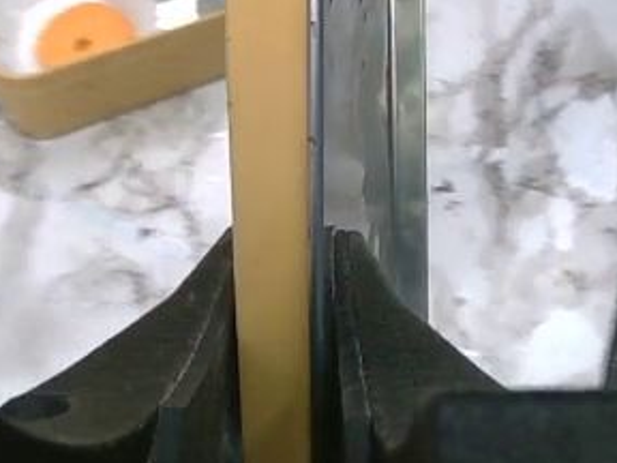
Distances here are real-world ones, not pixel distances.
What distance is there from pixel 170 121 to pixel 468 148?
14.2 centimetres

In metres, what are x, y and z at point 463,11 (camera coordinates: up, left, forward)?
(0.114, -0.080, 0.424)

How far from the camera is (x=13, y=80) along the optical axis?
1.065 ft

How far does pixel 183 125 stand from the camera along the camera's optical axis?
38.8 cm

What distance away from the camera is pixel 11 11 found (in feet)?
1.246

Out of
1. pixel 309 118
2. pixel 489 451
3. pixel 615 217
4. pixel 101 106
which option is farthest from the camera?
pixel 615 217

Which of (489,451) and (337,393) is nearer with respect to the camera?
(489,451)

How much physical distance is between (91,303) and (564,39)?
26.7cm

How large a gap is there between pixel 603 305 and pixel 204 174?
0.627 ft

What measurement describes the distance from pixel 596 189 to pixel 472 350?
103 mm

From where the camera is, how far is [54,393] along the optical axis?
80 mm

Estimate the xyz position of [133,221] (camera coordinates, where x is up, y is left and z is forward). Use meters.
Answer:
(0.005, 0.076, 0.372)

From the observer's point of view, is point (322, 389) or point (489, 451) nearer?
point (489, 451)

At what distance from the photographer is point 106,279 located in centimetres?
36.3

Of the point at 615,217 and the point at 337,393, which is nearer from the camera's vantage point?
the point at 337,393

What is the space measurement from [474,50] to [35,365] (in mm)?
252

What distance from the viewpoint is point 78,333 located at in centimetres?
35.6

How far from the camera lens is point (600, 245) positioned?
39.4cm

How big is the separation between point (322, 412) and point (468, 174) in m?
0.309

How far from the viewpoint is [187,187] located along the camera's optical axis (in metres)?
0.379

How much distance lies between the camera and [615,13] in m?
0.434

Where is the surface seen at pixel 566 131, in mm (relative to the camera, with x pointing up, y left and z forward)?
(49, -128, 409)

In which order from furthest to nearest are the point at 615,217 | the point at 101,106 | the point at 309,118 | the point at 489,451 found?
the point at 615,217 → the point at 101,106 → the point at 309,118 → the point at 489,451
